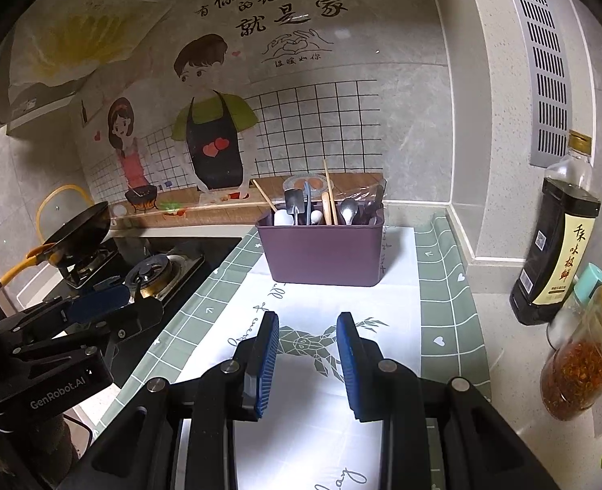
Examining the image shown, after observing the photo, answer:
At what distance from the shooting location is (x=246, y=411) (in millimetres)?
62

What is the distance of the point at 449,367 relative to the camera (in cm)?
22.5

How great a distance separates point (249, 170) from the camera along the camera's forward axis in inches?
22.39

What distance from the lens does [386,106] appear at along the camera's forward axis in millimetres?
399

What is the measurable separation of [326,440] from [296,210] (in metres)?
0.329

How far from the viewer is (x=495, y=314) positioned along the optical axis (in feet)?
0.883

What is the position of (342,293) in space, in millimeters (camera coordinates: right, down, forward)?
(64, 74, 372)

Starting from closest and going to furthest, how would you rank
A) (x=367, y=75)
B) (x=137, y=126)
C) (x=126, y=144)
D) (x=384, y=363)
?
(x=384, y=363) < (x=367, y=75) < (x=137, y=126) < (x=126, y=144)

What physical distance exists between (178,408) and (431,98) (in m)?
0.524

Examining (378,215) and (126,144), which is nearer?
(378,215)

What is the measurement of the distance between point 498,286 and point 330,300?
0.273 meters

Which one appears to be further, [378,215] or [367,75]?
[367,75]

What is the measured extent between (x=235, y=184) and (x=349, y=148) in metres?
0.296

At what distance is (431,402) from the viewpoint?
5.9cm

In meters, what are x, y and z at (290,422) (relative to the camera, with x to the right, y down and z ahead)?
(-0.012, 0.185, 0.212)

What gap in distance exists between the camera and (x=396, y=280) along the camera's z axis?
375 millimetres

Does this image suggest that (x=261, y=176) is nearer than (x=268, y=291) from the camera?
No

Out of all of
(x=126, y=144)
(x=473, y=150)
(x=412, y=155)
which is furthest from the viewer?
(x=126, y=144)

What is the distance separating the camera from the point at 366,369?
7.5 cm

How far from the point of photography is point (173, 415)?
0.059 meters

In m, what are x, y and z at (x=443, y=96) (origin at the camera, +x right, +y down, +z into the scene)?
(0.262, -0.281, 0.347)

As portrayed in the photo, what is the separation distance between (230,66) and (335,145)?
0.989ft

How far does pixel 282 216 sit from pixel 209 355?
0.248m
